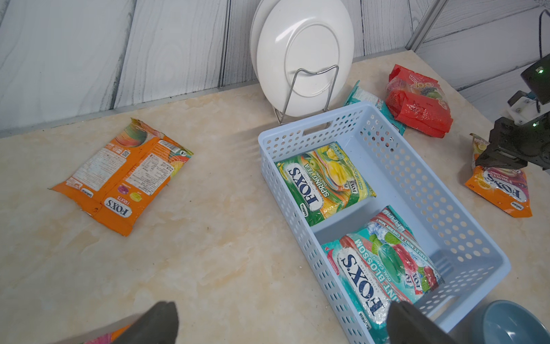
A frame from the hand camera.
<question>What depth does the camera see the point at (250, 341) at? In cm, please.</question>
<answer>Roughly 29.1 centimetres</answer>
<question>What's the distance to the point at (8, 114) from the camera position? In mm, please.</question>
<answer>Roughly 374 millimetres</answer>
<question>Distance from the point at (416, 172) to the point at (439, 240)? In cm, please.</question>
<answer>Roughly 11.8 centimetres</answer>
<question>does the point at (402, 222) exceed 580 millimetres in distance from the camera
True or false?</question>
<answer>False</answer>
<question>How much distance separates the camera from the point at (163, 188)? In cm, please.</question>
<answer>Roughly 37.6 centimetres</answer>
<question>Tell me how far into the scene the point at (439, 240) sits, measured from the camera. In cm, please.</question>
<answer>Roughly 39.7 centimetres</answer>
